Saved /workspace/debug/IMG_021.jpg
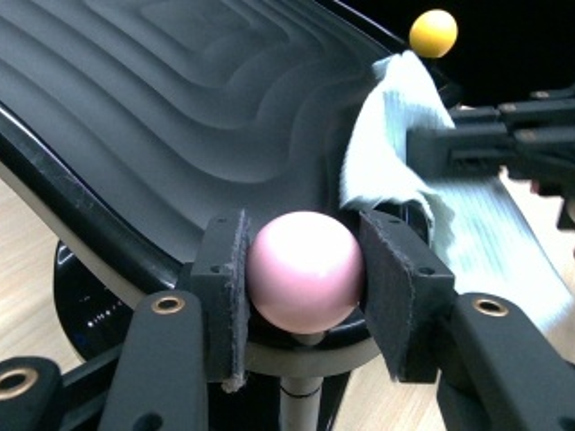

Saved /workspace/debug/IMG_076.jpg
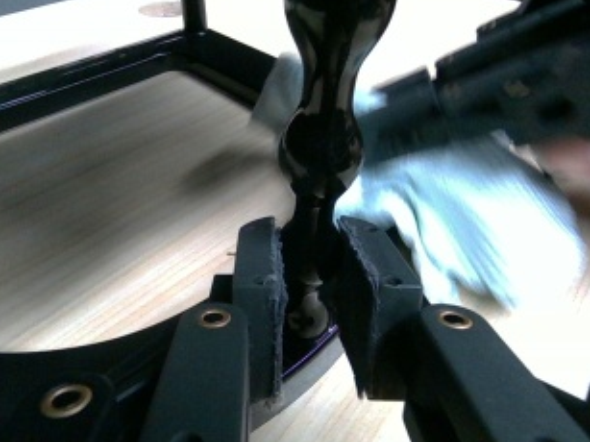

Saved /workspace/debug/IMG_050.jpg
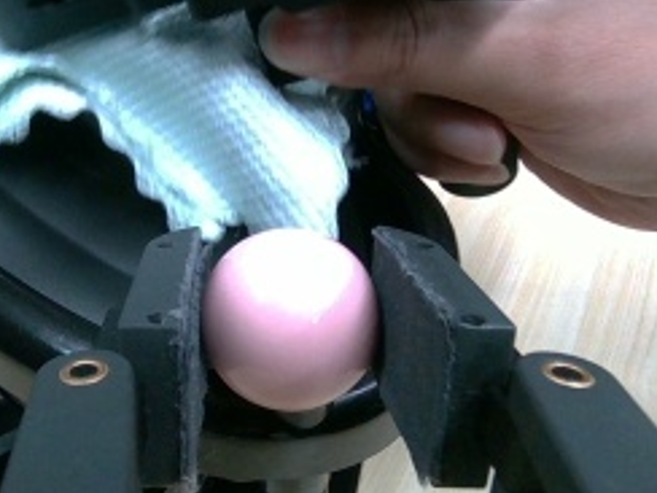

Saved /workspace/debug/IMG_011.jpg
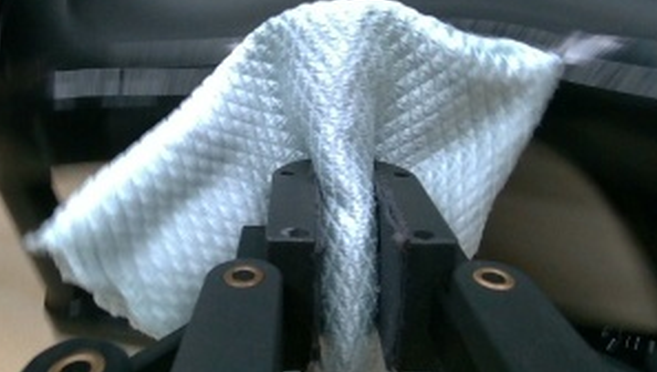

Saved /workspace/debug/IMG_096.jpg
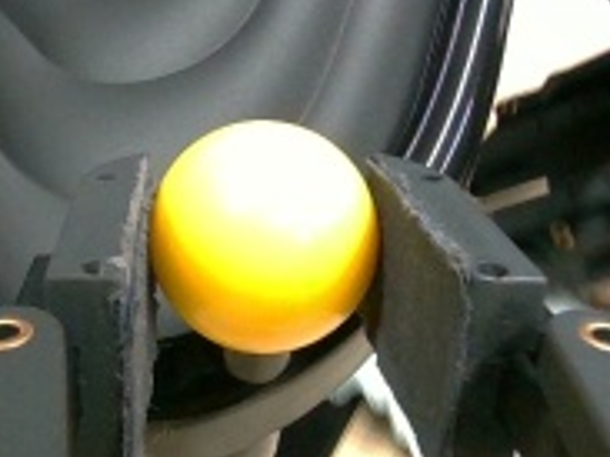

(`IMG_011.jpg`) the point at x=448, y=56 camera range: 3.4 in
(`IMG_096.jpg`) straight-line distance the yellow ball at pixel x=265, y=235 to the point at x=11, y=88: 3.5 in
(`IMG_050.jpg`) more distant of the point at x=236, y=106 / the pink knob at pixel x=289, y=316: the point at x=236, y=106
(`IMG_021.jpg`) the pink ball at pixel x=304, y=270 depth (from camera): 3.2 in
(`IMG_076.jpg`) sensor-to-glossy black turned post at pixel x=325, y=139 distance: 3.2 in
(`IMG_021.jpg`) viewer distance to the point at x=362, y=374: 8.6 in
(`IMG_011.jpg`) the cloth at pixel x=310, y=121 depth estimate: 3.5 in
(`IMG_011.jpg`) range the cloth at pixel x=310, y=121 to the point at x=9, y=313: 6.9 in
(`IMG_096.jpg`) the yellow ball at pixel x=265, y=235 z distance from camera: 3.5 in
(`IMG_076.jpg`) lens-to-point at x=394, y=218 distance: 6.3 in
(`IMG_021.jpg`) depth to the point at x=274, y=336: 3.8 in
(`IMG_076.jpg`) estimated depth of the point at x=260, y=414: 4.0 in
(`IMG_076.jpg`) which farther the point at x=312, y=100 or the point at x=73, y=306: the point at x=73, y=306
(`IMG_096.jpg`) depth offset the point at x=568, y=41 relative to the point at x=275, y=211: 13.3 in
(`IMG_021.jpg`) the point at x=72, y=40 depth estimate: 6.7 in
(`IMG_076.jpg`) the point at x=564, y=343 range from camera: 5.8 in
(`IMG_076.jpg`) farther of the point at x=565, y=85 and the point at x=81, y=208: the point at x=81, y=208
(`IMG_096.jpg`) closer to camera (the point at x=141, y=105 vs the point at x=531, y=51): the point at x=141, y=105
